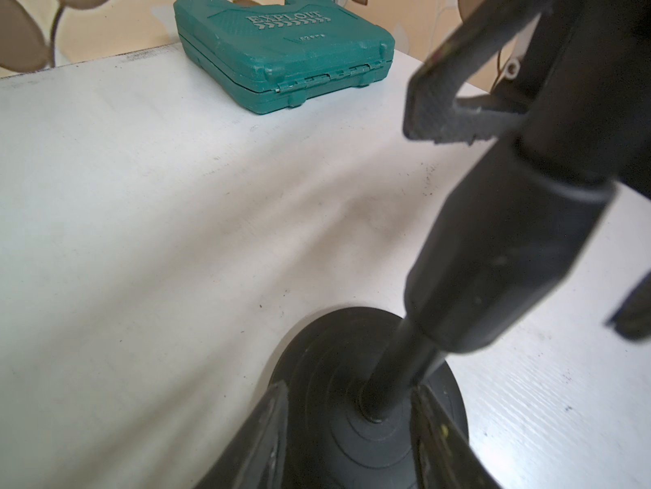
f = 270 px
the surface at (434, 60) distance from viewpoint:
6.0 cm
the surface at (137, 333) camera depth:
17.3 cm
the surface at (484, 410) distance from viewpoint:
16.1 cm
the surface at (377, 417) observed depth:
13.6 cm
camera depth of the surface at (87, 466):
13.7 cm
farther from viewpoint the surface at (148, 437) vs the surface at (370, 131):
The surface at (370, 131)
